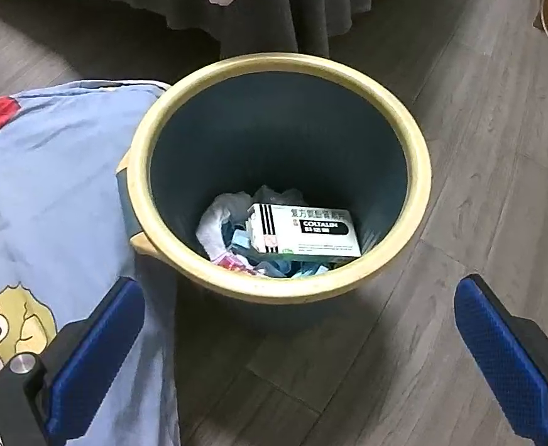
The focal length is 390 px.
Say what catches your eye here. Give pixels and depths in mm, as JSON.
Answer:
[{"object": "box", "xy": [308, 233], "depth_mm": 456}, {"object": "blanket", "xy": [9, 217], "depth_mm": 315}, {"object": "floor", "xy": [414, 351], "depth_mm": 490}, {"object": "bin", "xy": [286, 173], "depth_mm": 498}]

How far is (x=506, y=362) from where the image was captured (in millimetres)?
77

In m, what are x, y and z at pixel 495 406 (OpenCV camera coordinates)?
(0.305, 0.272, 0.441)

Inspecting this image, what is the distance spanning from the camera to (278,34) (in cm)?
49.3

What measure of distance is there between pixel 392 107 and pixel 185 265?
0.237m

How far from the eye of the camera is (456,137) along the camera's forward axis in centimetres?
68.1

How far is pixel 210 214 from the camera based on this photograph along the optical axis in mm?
472

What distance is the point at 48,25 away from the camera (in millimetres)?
867

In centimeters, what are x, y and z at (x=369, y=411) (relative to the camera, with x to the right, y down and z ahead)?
(11.9, 25.0, 45.2)

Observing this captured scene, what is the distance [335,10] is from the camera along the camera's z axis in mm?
554

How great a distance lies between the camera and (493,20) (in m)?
0.928

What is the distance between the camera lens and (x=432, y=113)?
71.1cm

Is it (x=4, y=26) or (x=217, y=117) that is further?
(x=4, y=26)

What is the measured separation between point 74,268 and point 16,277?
64 mm

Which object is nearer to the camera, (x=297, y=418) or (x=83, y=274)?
(x=83, y=274)

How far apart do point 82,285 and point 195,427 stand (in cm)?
26.8

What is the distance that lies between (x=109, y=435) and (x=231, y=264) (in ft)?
0.781

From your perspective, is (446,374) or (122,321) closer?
(122,321)
